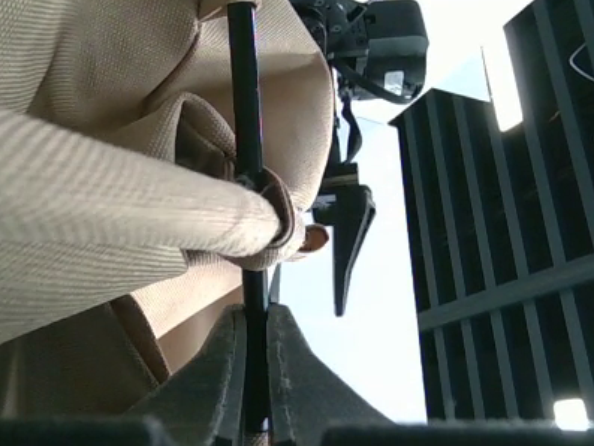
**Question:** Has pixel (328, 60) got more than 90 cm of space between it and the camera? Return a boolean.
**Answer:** False

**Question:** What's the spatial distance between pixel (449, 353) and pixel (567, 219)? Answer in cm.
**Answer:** 75.5 cm

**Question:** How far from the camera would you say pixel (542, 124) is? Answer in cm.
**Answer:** 255.9 cm

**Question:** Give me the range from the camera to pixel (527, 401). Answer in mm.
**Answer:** 2289 mm

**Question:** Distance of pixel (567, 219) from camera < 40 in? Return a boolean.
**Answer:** False

